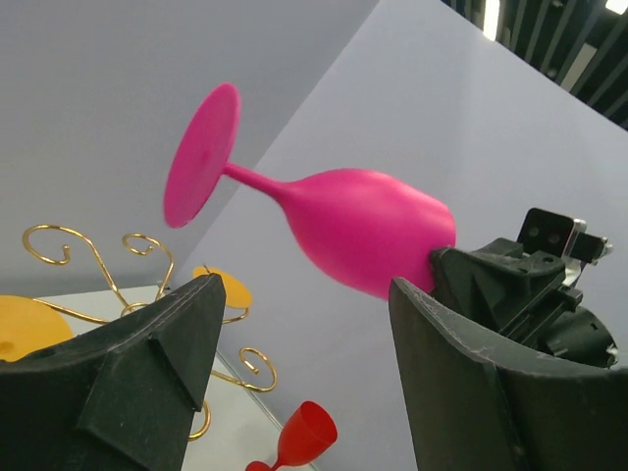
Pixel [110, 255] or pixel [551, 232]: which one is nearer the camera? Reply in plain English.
Between pixel [110, 255] and pixel [551, 232], the one closer to the camera is pixel [551, 232].
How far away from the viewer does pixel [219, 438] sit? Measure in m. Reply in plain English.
In this image, the depth of pixel [219, 438] is roughly 0.71m.
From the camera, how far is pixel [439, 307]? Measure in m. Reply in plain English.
The depth of pixel [439, 307] is 0.11m.
